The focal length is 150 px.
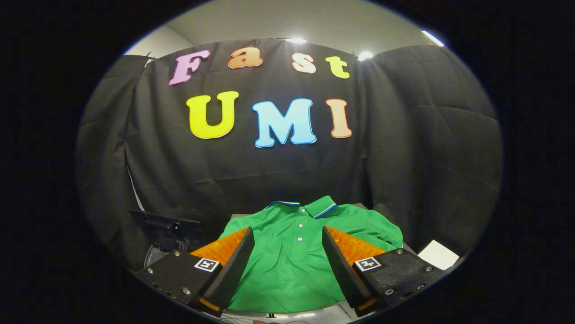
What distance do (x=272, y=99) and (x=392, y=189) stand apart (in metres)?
0.979

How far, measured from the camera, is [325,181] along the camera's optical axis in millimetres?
928

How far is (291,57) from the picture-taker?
2.483 ft

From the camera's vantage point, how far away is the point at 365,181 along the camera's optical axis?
0.953 metres

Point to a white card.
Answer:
(437, 254)

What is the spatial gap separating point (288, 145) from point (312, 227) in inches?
25.16

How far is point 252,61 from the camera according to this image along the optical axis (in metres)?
0.711

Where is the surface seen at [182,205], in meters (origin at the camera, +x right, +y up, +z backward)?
(-0.696, -0.275, -0.728)

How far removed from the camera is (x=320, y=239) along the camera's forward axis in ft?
0.831

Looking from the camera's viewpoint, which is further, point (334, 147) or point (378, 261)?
point (334, 147)

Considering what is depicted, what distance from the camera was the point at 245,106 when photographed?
77.9cm

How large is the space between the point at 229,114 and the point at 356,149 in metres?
0.863

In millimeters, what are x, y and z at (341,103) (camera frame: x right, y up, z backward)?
(349, 504, -876)

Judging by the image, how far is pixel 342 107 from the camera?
88.1 cm

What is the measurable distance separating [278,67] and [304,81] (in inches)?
8.40

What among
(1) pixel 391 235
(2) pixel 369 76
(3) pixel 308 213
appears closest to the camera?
(1) pixel 391 235

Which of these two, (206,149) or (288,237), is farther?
(206,149)

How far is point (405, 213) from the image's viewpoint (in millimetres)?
665
